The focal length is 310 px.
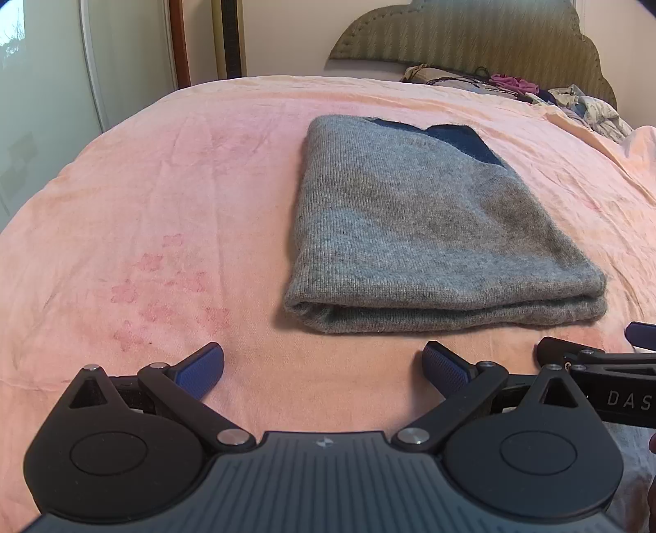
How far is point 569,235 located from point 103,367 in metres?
0.368

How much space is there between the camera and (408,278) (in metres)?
0.140

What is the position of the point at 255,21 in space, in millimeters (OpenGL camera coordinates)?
(-320, 1227, -1093)

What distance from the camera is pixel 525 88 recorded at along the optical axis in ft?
3.508

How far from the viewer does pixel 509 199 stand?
18.3 centimetres

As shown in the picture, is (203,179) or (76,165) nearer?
(203,179)

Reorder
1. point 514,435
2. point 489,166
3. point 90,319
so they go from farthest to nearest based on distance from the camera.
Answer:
point 489,166, point 90,319, point 514,435

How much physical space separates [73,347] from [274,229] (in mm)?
157

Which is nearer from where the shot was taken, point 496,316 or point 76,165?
point 496,316

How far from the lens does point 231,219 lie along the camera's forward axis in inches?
8.72

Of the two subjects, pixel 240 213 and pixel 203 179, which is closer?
pixel 240 213

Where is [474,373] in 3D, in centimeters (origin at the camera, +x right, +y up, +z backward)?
(5.1, -3.3, -9.2)

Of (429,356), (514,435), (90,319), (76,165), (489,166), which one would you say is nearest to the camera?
(514,435)

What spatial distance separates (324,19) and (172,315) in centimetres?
156.4

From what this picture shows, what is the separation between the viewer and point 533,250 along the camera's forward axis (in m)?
0.164

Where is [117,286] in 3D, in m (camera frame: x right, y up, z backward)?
(-0.135, -0.007, -0.174)

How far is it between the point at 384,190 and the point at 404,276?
0.220ft

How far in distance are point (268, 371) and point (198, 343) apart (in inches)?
1.58

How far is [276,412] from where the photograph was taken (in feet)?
0.404

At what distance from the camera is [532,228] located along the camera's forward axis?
0.562 ft

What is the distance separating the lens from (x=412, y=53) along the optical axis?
118.6 centimetres

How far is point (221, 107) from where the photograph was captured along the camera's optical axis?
462 millimetres

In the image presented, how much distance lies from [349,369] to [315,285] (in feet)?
0.138
